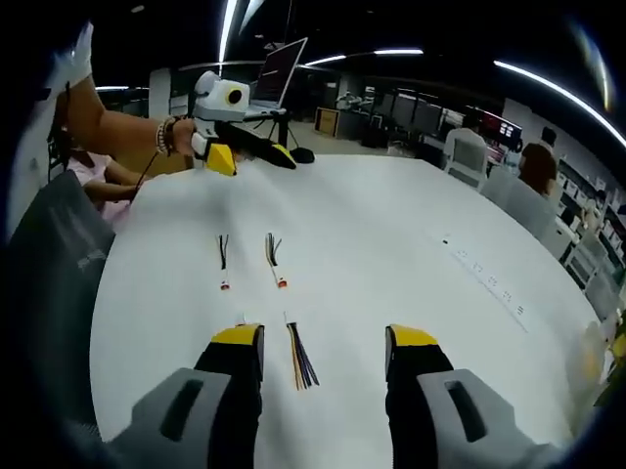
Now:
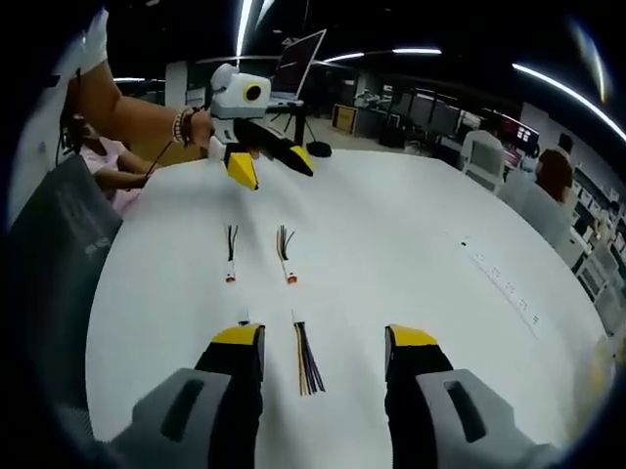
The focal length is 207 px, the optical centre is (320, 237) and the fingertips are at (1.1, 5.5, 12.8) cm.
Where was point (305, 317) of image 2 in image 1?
[296, 318]
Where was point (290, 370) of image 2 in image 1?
[287, 368]
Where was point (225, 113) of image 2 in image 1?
[207, 114]
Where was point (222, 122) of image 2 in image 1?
[204, 122]
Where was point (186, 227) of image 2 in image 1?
[177, 237]
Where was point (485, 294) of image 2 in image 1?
[469, 289]
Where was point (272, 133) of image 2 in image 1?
[253, 134]
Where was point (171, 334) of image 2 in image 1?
[170, 341]
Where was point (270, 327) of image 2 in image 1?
[265, 329]
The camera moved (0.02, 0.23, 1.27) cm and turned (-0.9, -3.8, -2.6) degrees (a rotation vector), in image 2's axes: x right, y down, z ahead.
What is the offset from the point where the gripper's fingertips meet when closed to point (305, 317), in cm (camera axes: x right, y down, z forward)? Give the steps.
Same point in image 1: (296, 318)
Lens distortion: small
Without the rotation = (296, 318) rotated by (0.9, 3.8, 2.6) degrees = (306, 313)
Disparity in y = 313 − 317 = -4 px, too small to triangulate
Depth ≈ 18.6 cm
Right of the camera ≈ -1.4 cm
Down from the camera ≈ 7.7 cm
From the fingertips = (right, down, depth) − fingertips = (-1.4, 7.7, 18.6) − (1.1, 5.5, 12.8) = (-2.5, 2.2, 5.8) cm
Between the fingers? no
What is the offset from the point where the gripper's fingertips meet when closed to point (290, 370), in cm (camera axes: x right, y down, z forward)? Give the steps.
Same point in image 1: (287, 368)
Lens distortion: too large to triangulate
Depth ≈ 14.3 cm
Right of the camera ≈ -2.4 cm
Down from the camera ≈ 11.0 cm
From the fingertips = (right, down, depth) − fingertips = (-2.4, 11.0, 14.3) − (1.1, 5.5, 12.8) = (-3.5, 5.5, 1.5) cm
Between the fingers? no
